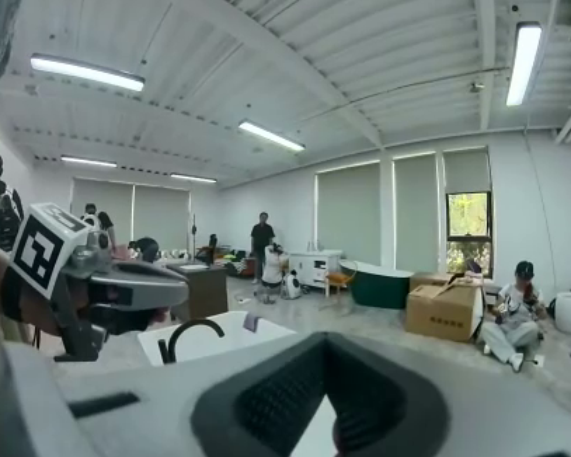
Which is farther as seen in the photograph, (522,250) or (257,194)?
(257,194)

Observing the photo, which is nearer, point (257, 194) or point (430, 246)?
point (430, 246)

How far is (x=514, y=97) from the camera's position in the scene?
1.102 metres

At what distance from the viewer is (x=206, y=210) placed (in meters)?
6.065

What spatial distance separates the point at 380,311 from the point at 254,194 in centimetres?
388.8

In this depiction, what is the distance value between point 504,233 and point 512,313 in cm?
151.7

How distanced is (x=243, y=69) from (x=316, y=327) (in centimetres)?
288.4

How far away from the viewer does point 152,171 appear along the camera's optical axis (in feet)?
16.276

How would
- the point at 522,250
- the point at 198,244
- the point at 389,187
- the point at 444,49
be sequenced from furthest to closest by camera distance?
the point at 198,244 > the point at 389,187 > the point at 522,250 > the point at 444,49

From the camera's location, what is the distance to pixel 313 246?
4.061 metres

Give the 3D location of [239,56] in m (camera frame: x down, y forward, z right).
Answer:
(-1.611, 1.741, -0.517)

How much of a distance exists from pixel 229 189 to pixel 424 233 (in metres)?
4.947

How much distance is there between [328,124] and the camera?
2905 mm

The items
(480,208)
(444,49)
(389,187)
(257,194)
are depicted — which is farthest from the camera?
(257,194)

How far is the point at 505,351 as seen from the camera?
39.27 inches

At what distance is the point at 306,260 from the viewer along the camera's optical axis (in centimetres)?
369.9

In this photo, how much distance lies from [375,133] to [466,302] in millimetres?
2652

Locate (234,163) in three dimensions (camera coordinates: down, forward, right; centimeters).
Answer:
(-144.0, 472.5, -115.3)

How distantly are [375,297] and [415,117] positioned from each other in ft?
8.801

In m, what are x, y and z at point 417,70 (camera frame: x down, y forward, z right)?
(-1.644, 1.578, 1.238)

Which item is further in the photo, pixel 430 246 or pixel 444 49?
pixel 430 246

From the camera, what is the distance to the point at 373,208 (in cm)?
332.2

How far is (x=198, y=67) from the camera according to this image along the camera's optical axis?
1.871 metres
